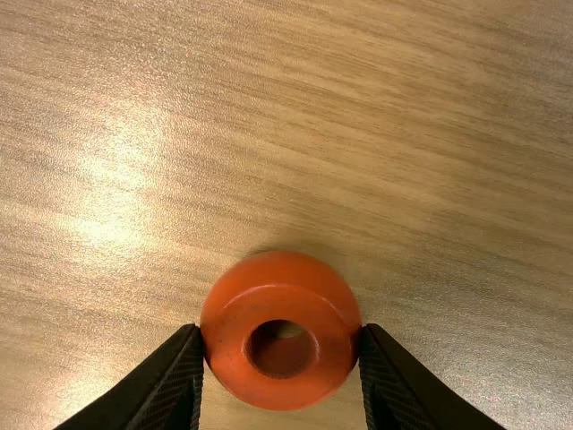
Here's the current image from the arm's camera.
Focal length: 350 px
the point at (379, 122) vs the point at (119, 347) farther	The point at (119, 347).
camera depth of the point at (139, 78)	9.1 cm.
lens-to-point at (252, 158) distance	9.5 cm.
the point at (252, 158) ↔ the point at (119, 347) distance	7.5 cm.
